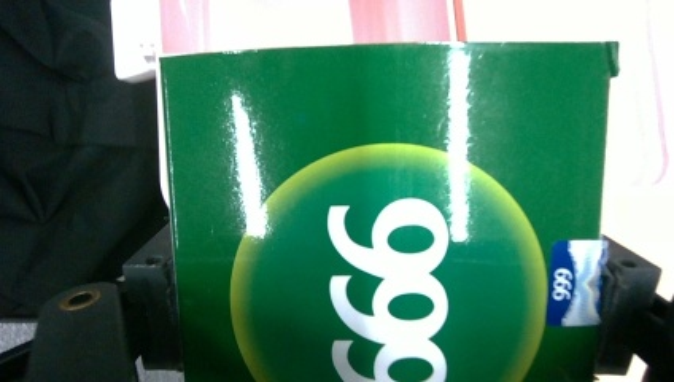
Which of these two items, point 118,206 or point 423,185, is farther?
point 118,206

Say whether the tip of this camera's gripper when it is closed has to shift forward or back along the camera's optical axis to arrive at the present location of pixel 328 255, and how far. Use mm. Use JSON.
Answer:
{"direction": "back", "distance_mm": 49}

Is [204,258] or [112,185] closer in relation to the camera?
[204,258]

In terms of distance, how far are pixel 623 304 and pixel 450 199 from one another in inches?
1.62

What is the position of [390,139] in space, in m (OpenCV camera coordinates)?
(0.009, -0.009, 0.060)

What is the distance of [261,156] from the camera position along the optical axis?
0.062 m

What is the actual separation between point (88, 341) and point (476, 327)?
6.7cm

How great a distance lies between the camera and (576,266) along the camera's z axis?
66 mm

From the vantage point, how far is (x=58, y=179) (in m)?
0.288

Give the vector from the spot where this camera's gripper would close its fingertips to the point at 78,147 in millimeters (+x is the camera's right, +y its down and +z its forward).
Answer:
(-221, -42, 170)

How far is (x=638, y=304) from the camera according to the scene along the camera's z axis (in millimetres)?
67

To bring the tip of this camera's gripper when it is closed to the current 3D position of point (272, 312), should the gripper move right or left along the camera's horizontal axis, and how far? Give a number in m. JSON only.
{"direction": "left", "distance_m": 0.021}

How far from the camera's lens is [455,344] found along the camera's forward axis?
66 mm

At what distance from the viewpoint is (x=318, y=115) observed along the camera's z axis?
2.37 inches

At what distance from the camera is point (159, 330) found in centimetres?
7.0

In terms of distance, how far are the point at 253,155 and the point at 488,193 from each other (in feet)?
0.141

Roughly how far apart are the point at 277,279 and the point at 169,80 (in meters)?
0.041

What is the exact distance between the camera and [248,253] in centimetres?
6.5

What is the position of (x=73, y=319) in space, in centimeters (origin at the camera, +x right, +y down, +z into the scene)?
(-4.5, 2.2, 5.9)

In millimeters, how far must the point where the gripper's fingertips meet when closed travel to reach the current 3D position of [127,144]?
246

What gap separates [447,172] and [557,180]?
20mm

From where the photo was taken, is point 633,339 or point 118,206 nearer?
point 633,339

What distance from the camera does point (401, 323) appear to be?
0.065 meters

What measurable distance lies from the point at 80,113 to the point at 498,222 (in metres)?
0.336

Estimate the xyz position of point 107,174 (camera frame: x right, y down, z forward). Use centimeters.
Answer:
(-18.9, -1.3, 28.2)
